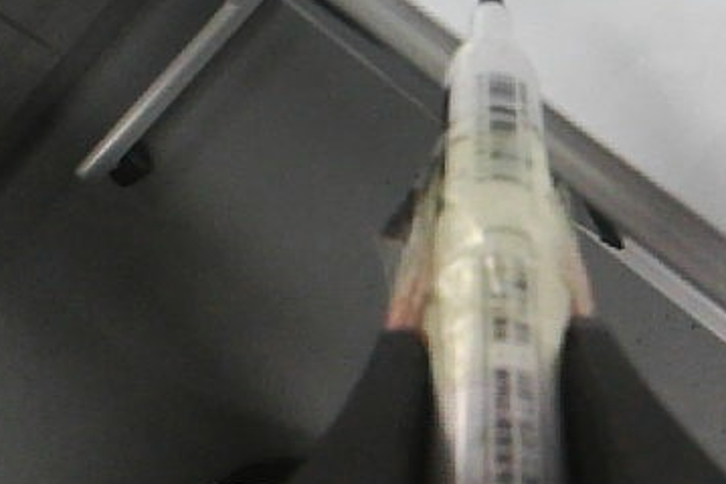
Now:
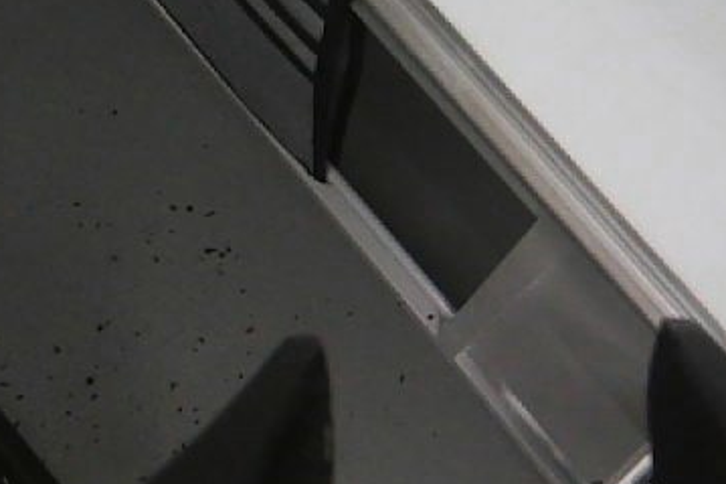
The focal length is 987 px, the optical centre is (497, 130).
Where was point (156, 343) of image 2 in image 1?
hidden
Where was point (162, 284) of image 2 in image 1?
hidden
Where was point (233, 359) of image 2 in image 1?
hidden
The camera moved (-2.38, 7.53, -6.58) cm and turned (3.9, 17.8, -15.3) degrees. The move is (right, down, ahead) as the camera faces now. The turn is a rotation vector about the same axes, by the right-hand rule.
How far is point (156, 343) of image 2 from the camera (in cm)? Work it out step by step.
Same point in image 1: hidden, so can't triangulate
Depth ≈ 107.0 cm
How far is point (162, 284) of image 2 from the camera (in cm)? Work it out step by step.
Same point in image 1: hidden, so can't triangulate
Depth ≈ 109.4 cm
